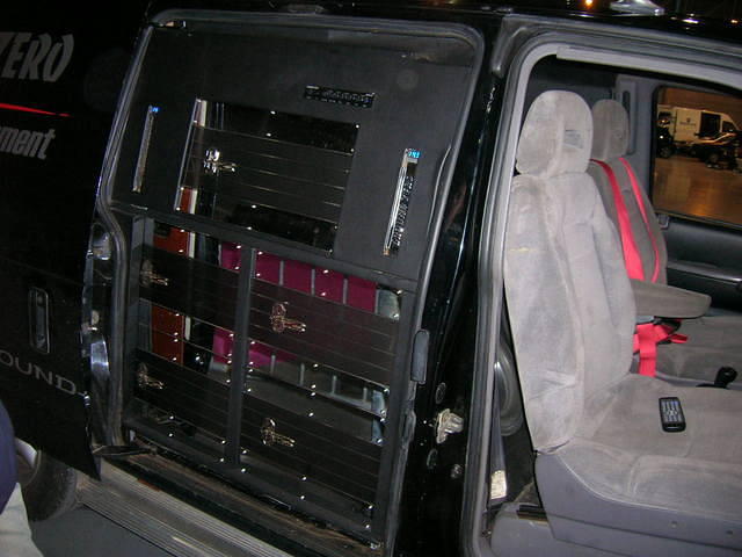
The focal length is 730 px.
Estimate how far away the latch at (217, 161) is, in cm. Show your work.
Edge pixels: (203, 164), (236, 164)
True size across the line of sight ≈ 8.3 cm
Apparent size = 236 - 203 = 33 px
Distance = focal length × true size / apparent size = 730 × 8.3 / 33 = 183.6 cm
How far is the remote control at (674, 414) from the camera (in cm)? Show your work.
Edge pixels: (672, 396), (672, 432)
True size across the line of sight ≈ 9.0 cm
Apparent size = 432 - 396 = 36 px
Distance = focal length × true size / apparent size = 730 × 9.0 / 36 = 182.5 cm
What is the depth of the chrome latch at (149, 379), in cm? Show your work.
Edge pixels: (139, 364), (162, 389)
True size across the line of sight ≈ 9.6 cm
Apparent size = √((162 - 139)² + (389 - 364)²) = 34 px
Distance = focal length × true size / apparent size = 730 × 9.6 / 34 = 206.1 cm
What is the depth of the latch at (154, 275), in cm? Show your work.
Edge pixels: (141, 279), (169, 279)
True size across the line of sight ≈ 7.6 cm
Apparent size = 169 - 141 = 28 px
Distance = focal length × true size / apparent size = 730 × 7.6 / 28 = 198.1 cm
